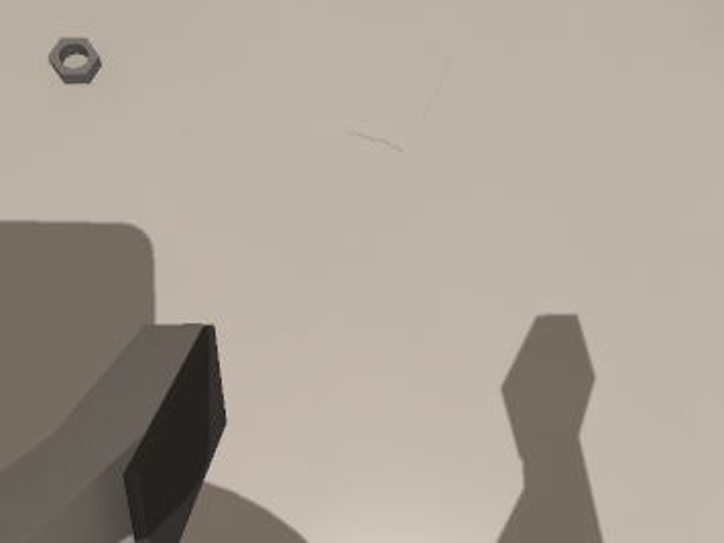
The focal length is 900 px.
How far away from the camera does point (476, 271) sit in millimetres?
218

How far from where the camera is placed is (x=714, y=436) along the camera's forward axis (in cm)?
21.4

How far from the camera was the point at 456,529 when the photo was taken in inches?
7.89

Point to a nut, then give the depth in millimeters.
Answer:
(74, 47), 218 millimeters

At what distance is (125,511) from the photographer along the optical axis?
4.08 inches

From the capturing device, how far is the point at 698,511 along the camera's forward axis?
0.682 feet

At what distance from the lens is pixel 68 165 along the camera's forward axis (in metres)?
0.21

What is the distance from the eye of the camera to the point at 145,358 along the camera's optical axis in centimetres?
12.2

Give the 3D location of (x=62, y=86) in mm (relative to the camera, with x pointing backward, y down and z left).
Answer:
(-218, -44, 70)

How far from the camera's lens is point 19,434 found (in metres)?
0.20
